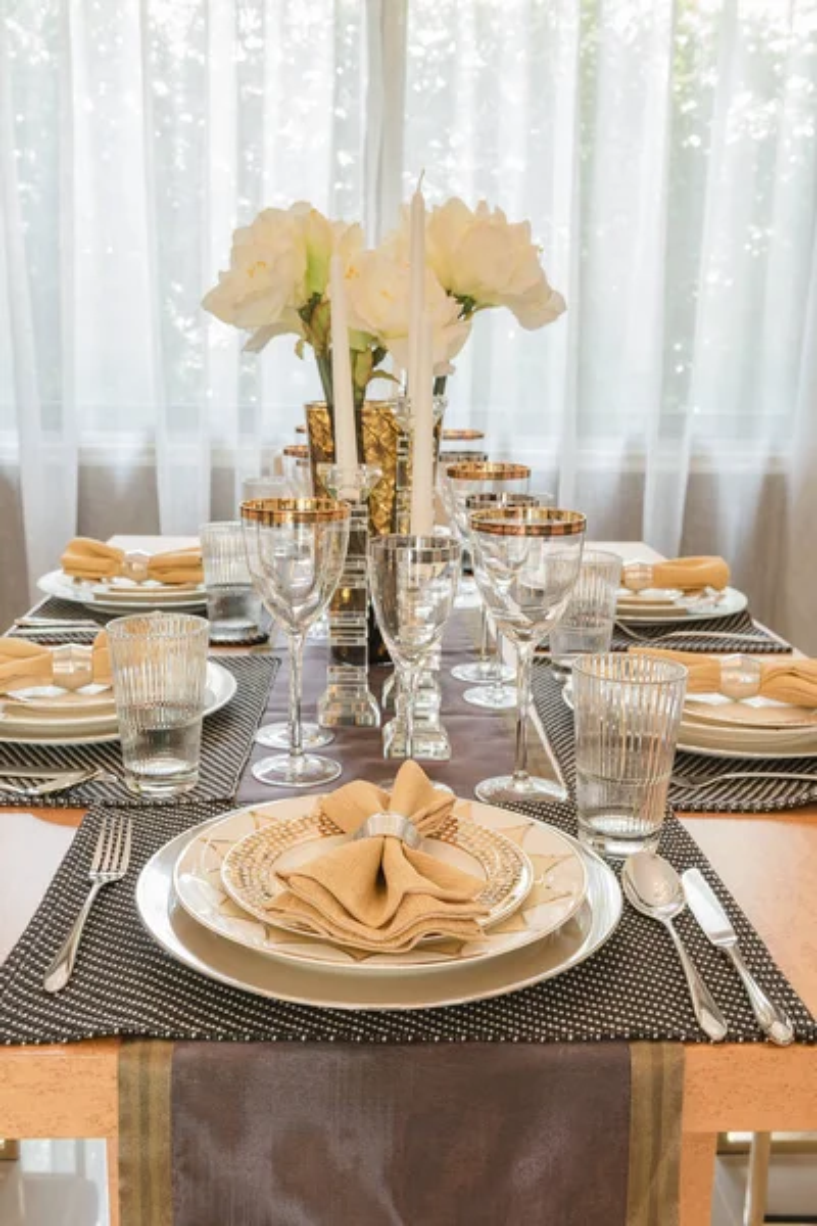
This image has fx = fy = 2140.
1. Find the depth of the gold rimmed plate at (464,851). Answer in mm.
1444 millimeters.
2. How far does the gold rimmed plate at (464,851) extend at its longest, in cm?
26.9 centimeters.
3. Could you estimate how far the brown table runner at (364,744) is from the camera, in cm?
179.3 centimeters.
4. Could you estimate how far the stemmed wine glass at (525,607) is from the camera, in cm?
165.0 centimeters.
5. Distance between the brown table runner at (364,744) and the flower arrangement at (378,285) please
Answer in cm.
42.0 centimeters.
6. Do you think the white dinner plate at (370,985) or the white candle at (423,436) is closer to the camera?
The white dinner plate.
